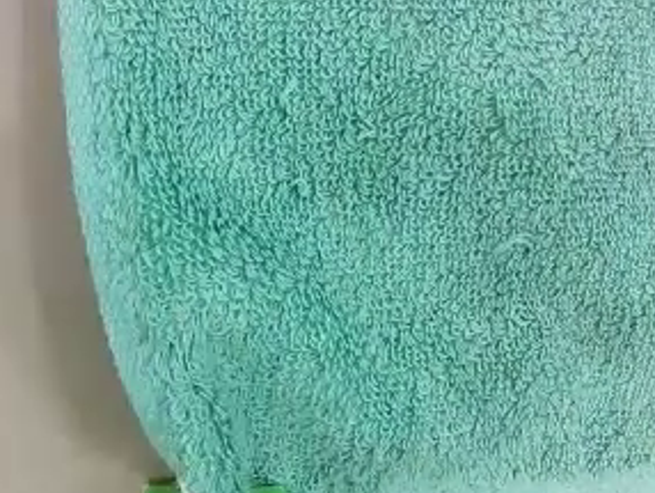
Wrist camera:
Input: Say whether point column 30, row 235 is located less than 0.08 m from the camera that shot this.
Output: no
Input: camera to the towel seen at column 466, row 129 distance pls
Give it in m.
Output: 0.140 m
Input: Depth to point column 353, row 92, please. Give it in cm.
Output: 12.6 cm
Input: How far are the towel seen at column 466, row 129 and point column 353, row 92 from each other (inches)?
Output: 1.0 in
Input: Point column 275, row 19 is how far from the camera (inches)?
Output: 4.7 in
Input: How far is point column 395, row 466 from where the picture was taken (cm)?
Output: 15.2 cm
